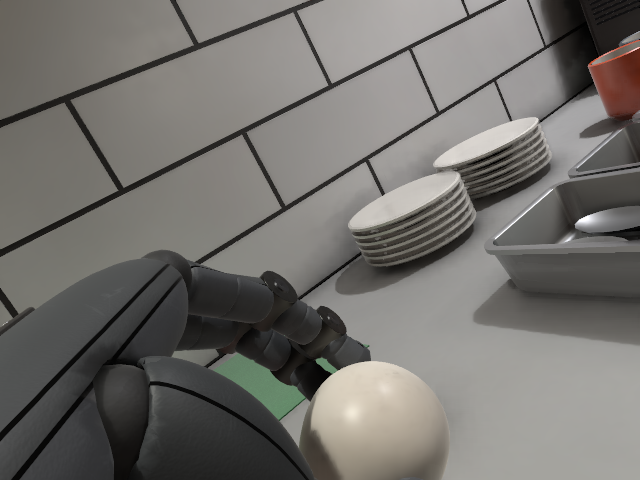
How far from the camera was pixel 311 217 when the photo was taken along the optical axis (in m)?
0.645

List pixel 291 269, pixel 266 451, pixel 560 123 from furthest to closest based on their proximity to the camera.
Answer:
pixel 560 123 > pixel 291 269 > pixel 266 451

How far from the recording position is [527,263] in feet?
1.182

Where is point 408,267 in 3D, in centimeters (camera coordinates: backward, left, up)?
(-55.2, -9.7, -3.0)

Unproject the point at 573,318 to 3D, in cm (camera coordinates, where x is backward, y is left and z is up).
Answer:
(-32.9, -16.5, -5.1)

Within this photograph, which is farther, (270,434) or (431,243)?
(431,243)

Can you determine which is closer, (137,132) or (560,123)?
(137,132)

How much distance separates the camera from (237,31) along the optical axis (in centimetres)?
60.7

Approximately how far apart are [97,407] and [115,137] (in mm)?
512

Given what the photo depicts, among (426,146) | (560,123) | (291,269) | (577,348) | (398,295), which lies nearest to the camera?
(577,348)

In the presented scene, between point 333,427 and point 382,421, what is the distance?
0.52 inches

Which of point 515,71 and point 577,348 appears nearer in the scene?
point 577,348

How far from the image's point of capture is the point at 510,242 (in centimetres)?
39.6

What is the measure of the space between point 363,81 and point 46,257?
451 millimetres

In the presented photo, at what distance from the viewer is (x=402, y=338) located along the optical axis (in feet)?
1.357

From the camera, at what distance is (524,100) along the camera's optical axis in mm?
865

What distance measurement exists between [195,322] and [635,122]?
19.66 inches

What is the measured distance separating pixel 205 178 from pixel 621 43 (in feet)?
1.959

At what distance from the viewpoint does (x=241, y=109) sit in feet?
1.980

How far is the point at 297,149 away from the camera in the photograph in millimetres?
639

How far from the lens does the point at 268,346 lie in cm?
16.1

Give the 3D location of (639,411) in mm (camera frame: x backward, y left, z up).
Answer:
(-239, -151, -81)

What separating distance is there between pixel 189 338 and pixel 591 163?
1.424 feet
